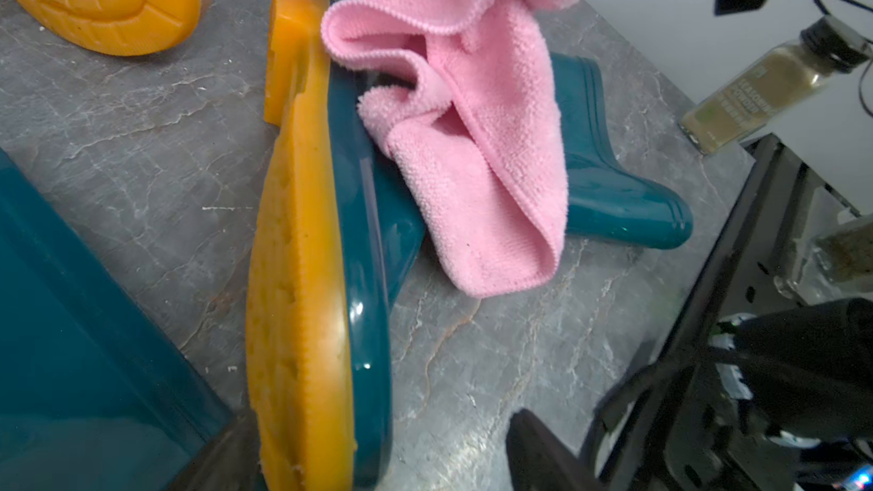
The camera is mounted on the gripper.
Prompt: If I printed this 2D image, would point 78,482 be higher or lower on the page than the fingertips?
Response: Point 78,482 is lower in the 2D image.

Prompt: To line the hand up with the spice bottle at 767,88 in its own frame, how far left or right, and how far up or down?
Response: It's 31.3 cm right and 4.9 cm up in the gripper's frame.

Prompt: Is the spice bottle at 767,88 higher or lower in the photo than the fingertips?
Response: In the photo, the spice bottle at 767,88 appears higher than the fingertips.

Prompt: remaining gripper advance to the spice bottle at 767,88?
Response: Something like 24.0 cm.

